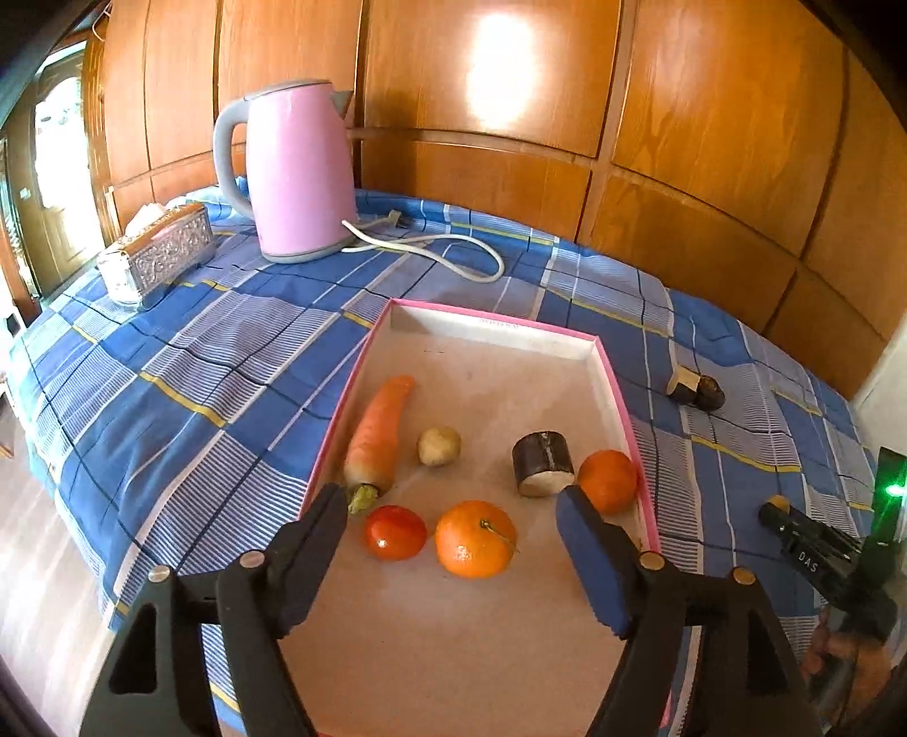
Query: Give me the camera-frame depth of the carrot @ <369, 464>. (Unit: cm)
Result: Roughly 17.4 cm.
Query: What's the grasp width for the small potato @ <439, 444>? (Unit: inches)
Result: Roughly 1.0 in.
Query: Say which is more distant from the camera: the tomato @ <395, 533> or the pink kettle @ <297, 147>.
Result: The pink kettle.
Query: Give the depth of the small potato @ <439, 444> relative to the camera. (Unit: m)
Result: Roughly 0.197 m.
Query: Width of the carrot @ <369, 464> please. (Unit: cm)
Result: Roughly 2.6 cm.
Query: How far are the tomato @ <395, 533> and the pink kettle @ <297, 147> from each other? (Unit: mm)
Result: Roughly 409 mm.
